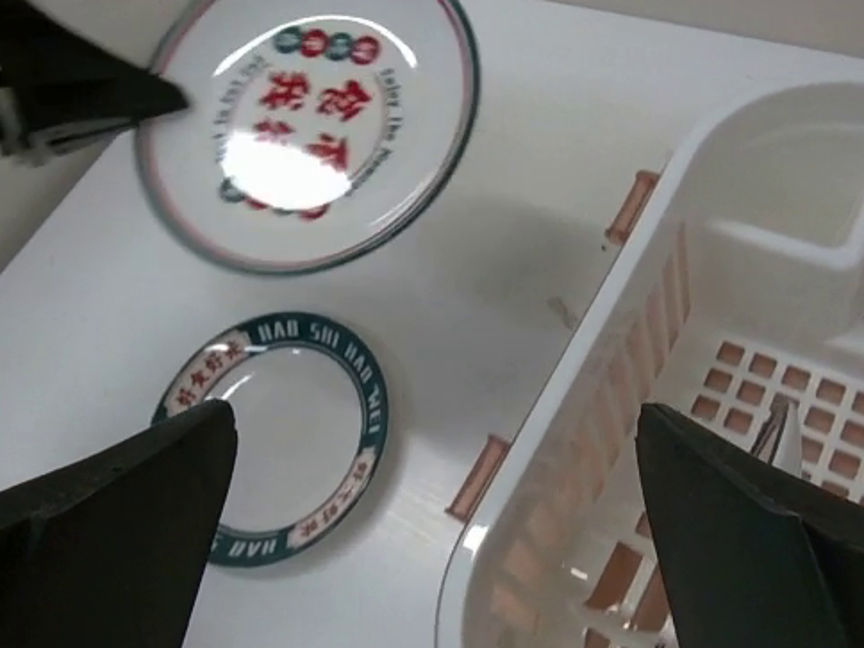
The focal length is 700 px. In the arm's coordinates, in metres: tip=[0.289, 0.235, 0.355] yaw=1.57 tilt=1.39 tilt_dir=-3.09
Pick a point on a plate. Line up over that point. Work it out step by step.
Plate: pixel (324, 63)
Going straight down, the gripper lands at: (585, 613)
Gap right in the image ~ -0.103 m
Gap up in the image ~ 0.263 m
Image right, in the arm's axes = (cos(yaw), sin(yaw)) = (cos(1.57), sin(1.57)) = (0.001, 1.000)
Image up, in the arm's axes = (-sin(yaw), cos(yaw)) = (-1.000, 0.001)
Move = gap right * image right + gap up * image up = -0.103 * (0.001, 1.000) + 0.263 * (-1.000, 0.001) = (-0.263, -0.103) m
Target = tip + move = (0.289, 0.235) + (-0.263, -0.103) = (0.026, 0.132) m
Distance to move = sqrt((-0.263)**2 + (-0.103)**2) = 0.282 m
Lined up to begin with (within 0.02 m)? 0.282 >= 0.02, so no
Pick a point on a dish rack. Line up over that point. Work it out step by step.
Dish rack: pixel (820, 252)
Going straight down, the gripper lands at: (585, 613)
Gap right in the image ~ 0.153 m
Gap up in the image ~ 0.172 m
Image right, in the arm's axes = (cos(yaw), sin(yaw)) = (cos(1.57), sin(1.57)) = (0.001, 1.000)
Image up, in the arm's axes = (-sin(yaw), cos(yaw)) = (-1.000, 0.001)
Move = gap right * image right + gap up * image up = 0.153 * (0.001, 1.000) + 0.172 * (-1.000, 0.001) = (-0.172, 0.153) m
Target = tip + move = (0.289, 0.235) + (-0.172, 0.153) = (0.117, 0.388) m
Distance to move = sqrt((-0.172)**2 + 0.153**2) = 0.230 m
Lined up to begin with (within 0.02 m)? 0.230 >= 0.02, so no
